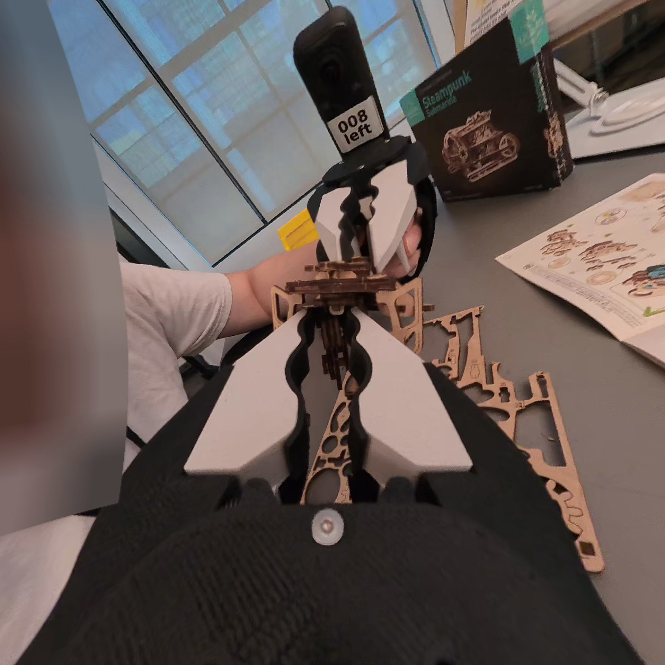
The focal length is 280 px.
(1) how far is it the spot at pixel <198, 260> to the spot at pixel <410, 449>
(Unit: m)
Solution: That's roughly 3.11 m.
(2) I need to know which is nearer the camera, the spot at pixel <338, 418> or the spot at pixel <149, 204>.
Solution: The spot at pixel <338, 418> is the nearer one.
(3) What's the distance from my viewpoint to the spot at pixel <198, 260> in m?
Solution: 2.77 m or so.
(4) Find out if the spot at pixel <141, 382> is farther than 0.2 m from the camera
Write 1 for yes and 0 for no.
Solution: 1
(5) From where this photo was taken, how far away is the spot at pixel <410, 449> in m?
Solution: It's about 0.07 m away.
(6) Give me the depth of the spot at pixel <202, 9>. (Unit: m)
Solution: 2.20 m or so.
